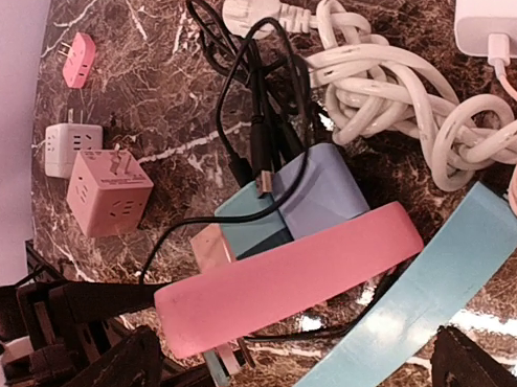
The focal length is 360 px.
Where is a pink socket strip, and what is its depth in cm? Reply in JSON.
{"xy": [217, 306], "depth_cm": 13.8}
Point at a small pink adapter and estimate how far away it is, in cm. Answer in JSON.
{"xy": [77, 66], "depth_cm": 37.9}
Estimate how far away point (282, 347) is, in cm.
24.2
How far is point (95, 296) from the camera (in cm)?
14.4
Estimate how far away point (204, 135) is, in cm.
27.7
